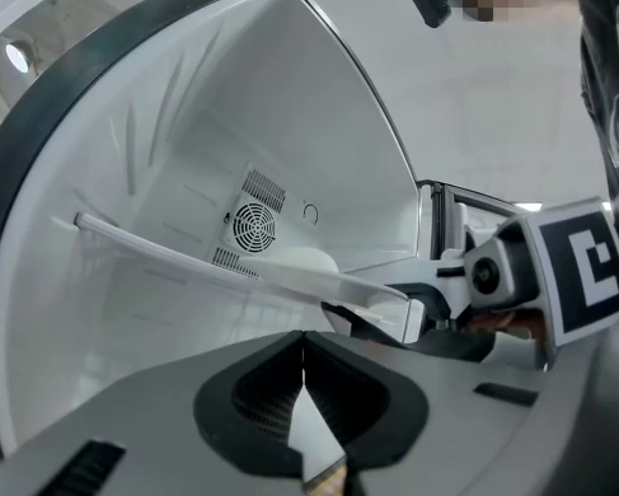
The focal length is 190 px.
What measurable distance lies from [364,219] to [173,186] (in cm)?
33.9

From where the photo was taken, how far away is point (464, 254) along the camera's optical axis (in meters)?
0.142

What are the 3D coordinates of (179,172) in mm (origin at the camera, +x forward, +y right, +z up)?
(215, -174, 101)

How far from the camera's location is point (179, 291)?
22.5 cm

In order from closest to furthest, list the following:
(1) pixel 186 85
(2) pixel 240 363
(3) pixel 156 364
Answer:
(2) pixel 240 363, (1) pixel 186 85, (3) pixel 156 364

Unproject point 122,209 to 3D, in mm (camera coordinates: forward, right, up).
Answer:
(138, -181, 36)

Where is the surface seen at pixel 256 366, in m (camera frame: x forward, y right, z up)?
(0.070, -0.021, -0.049)

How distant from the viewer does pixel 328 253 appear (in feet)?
1.348

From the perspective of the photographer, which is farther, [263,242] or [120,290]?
[263,242]

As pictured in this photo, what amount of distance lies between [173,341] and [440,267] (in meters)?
0.314

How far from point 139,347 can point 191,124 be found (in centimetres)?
31.7

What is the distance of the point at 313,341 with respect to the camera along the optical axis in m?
0.096

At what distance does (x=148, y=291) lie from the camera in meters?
0.194

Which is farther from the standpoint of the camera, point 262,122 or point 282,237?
point 282,237

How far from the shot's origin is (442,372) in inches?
2.36

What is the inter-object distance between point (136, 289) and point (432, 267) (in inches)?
12.15

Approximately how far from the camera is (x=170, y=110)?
0.106 metres

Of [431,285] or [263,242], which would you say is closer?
[431,285]

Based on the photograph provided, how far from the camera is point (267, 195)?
32.8 cm

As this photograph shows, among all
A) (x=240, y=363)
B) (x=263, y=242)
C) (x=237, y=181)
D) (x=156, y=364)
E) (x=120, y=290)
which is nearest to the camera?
(x=240, y=363)

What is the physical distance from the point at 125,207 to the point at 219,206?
5.15 inches

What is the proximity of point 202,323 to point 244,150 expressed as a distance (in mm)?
281

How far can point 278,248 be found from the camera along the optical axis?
349 mm
